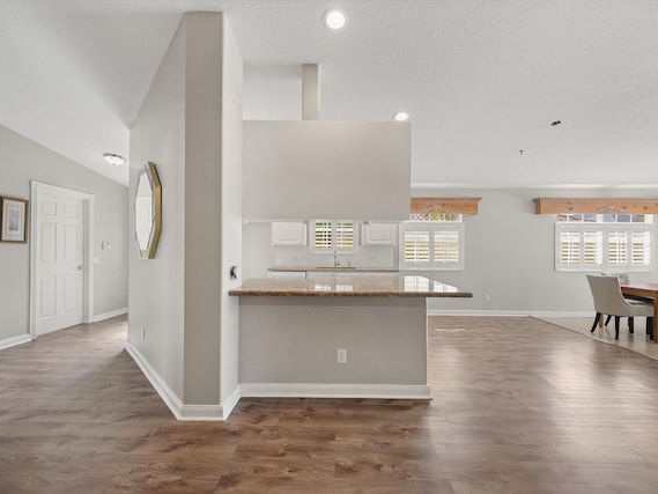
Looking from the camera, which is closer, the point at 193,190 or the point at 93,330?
the point at 193,190

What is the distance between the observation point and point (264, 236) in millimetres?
6515

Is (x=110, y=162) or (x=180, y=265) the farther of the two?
(x=110, y=162)

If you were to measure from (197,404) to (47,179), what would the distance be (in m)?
4.26

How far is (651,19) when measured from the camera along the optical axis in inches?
96.7

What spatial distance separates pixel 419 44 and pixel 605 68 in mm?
1728

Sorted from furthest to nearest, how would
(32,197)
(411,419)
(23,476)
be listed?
(32,197)
(411,419)
(23,476)

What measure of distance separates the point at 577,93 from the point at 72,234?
6726mm

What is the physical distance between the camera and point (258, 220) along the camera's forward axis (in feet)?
10.2

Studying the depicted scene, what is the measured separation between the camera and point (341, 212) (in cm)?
305

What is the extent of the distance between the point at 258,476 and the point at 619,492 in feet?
5.89

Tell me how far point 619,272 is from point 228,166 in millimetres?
7445

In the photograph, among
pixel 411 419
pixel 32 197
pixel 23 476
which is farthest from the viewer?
pixel 32 197

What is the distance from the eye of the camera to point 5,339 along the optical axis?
4250 mm

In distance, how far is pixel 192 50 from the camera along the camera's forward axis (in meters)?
2.45

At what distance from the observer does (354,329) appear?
2.85 m

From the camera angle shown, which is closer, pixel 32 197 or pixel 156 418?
pixel 156 418

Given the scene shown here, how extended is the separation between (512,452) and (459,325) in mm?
3741

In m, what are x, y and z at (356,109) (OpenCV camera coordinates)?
(0.30, -1.48, 3.78)

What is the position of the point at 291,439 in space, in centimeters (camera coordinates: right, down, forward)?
(-23, 119, 220)

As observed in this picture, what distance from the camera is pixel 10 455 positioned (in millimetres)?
2027

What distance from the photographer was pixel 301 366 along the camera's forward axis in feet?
9.34

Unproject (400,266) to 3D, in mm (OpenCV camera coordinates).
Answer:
(1355, 371, 6629)
